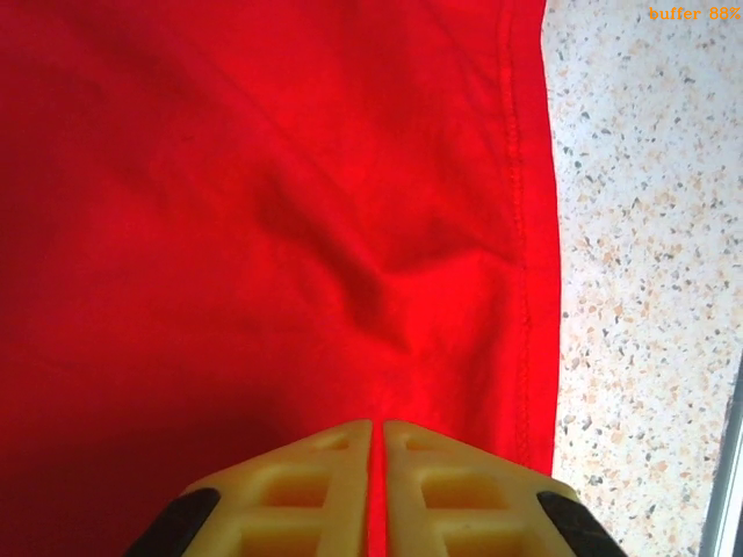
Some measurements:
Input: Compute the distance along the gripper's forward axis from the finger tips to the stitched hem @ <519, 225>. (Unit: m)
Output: Looks like 0.071 m.
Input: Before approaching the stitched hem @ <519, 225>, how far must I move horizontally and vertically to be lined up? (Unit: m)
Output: 0.045 m to the right and 0.022 m up in the gripper's frame.
